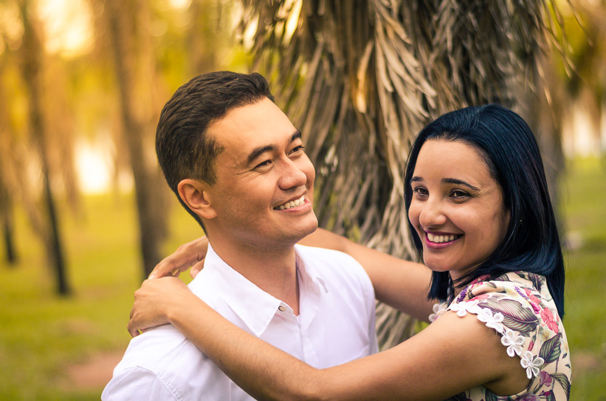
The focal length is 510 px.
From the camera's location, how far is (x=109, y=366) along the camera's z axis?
7836 mm

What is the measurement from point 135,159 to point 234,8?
17.9 ft

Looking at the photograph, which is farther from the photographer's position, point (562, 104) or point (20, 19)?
point (20, 19)

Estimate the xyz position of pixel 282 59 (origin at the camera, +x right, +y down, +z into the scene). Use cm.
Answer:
(-12, -80, 289)

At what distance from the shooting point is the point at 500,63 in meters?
2.72

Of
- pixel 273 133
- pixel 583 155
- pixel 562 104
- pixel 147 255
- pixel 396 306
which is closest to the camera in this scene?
pixel 273 133

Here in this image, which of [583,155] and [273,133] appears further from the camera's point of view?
[583,155]

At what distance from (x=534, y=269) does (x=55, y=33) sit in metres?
9.90

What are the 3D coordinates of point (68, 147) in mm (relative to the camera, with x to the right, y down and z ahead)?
(-5256, -1187, 11422)

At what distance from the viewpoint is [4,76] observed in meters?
10.5

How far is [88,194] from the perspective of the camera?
35250mm

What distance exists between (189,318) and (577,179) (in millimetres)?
25088

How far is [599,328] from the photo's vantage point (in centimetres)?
607

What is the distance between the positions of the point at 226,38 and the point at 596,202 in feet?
45.1

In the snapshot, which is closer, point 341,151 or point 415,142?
point 415,142

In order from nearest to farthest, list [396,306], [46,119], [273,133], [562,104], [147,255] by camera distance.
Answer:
[273,133], [396,306], [562,104], [147,255], [46,119]

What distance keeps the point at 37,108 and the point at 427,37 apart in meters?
9.39

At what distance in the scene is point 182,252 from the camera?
2.28m

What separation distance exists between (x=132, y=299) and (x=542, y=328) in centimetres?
1082

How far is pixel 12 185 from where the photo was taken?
9.68m

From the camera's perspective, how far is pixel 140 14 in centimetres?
745

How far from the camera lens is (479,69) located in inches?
103

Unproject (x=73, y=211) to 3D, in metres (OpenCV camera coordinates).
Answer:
(-4.95, 0.24, 11.02)
